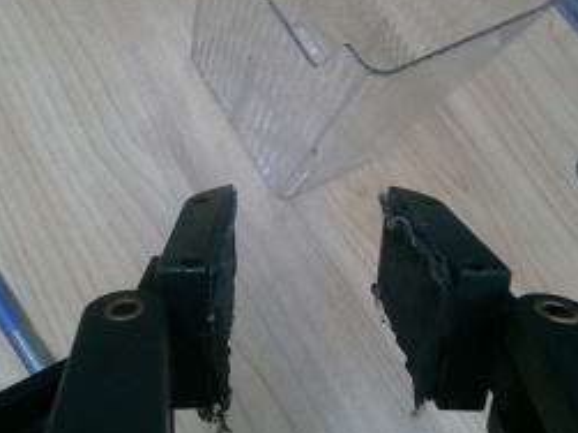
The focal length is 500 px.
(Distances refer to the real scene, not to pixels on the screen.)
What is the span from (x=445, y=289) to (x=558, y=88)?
0.337 metres

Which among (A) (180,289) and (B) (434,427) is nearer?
(A) (180,289)

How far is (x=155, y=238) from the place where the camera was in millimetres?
222

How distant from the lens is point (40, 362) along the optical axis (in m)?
0.183

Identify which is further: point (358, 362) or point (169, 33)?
point (169, 33)

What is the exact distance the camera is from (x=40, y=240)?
20.6 centimetres

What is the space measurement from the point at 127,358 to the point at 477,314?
5.0 centimetres

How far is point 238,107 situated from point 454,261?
0.605ft

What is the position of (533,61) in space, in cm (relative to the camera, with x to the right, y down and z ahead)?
(17.1, -11.0, 35.9)

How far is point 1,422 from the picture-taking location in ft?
0.198

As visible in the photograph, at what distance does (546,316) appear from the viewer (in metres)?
0.071

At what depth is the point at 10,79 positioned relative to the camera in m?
0.231

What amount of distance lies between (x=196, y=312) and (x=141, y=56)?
0.218m

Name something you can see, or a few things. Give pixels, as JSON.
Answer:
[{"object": "container", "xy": [348, 35]}]

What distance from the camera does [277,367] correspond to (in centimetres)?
21.7

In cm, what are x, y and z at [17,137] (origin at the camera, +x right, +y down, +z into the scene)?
(-12.4, -3.6, 22.1)

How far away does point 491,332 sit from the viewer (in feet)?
0.254

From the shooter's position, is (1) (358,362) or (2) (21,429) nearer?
(2) (21,429)
